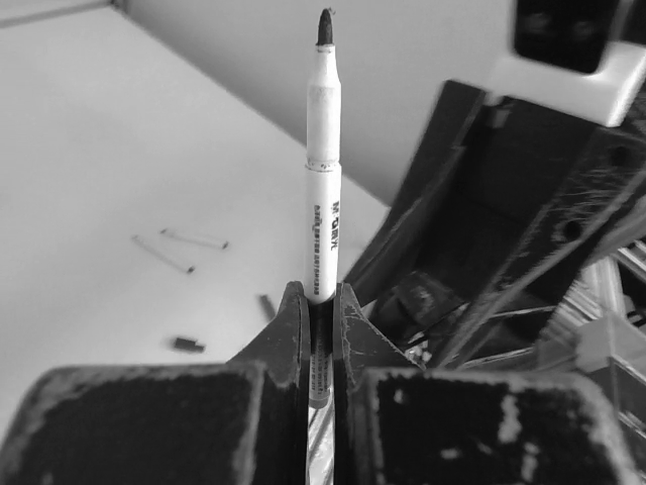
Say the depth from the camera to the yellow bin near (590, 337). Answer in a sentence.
In this image, the depth of the yellow bin near (590, 337) is roughly 745 millimeters.
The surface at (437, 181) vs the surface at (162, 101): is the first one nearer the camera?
yes
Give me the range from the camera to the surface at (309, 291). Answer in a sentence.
From the viewpoint of this photo, the surface at (309, 291) is 121 millimeters away.
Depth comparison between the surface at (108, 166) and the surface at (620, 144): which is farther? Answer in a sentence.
Checking the surface at (108, 166) against the surface at (620, 144), the farther from the camera turns out to be the surface at (108, 166).
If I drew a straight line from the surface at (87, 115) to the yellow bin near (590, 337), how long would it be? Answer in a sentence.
The surface at (87, 115) and the yellow bin near (590, 337) are 952 millimeters apart.
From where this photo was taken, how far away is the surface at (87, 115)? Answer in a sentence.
Along the camera's viewing axis, the surface at (87, 115) is 574 millimeters out.
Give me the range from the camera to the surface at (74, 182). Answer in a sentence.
The surface at (74, 182) lies at roughly 505 millimeters from the camera.
